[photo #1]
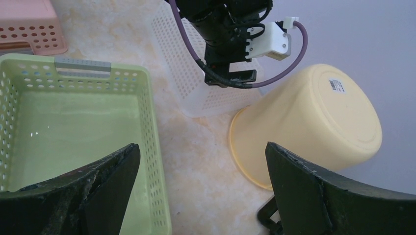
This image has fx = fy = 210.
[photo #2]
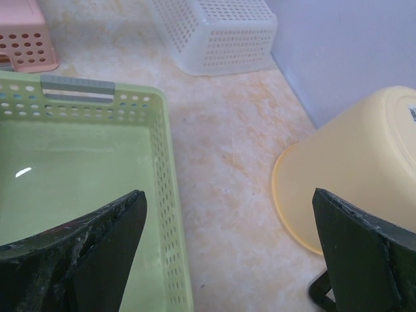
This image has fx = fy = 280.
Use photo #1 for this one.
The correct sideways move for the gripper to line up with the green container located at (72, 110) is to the left.
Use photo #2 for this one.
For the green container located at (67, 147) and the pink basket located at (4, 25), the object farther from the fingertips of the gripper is the pink basket.
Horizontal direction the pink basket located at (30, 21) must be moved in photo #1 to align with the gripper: right.
